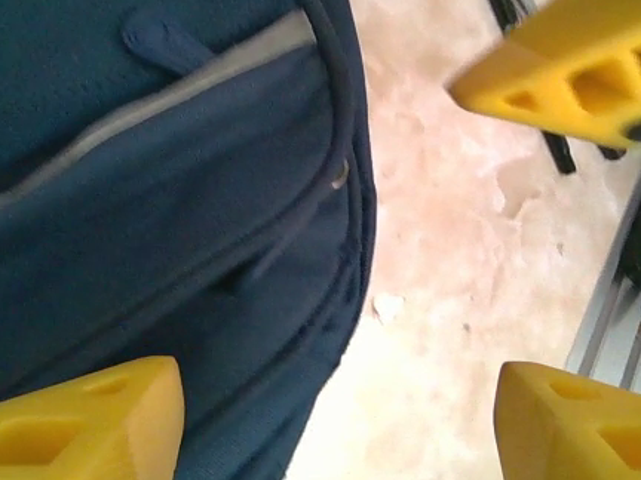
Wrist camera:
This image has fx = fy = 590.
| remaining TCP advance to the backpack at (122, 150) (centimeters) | 6 |
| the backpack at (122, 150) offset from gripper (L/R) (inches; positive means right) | -2 |
